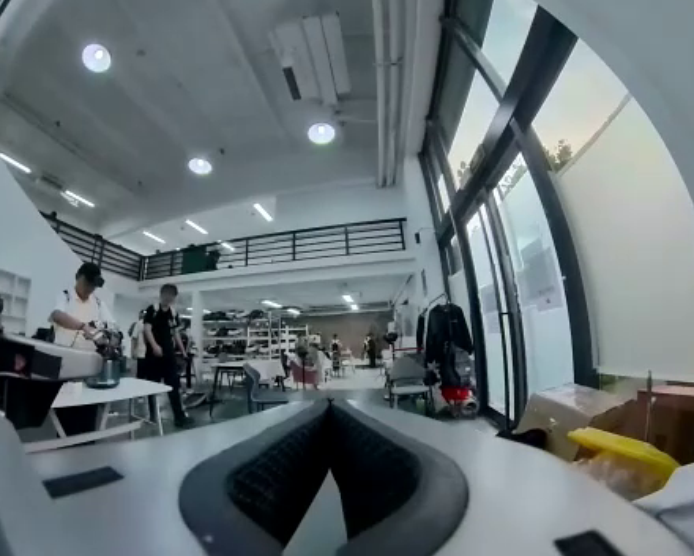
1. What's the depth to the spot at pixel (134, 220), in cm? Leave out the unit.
627.6
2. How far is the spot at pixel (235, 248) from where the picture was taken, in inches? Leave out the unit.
242.3
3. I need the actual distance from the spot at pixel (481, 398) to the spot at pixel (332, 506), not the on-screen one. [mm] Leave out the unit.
2127
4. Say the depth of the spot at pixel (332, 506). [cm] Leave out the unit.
113.5
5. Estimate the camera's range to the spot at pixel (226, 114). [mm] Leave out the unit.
4410
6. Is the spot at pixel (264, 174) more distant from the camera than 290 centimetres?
Yes
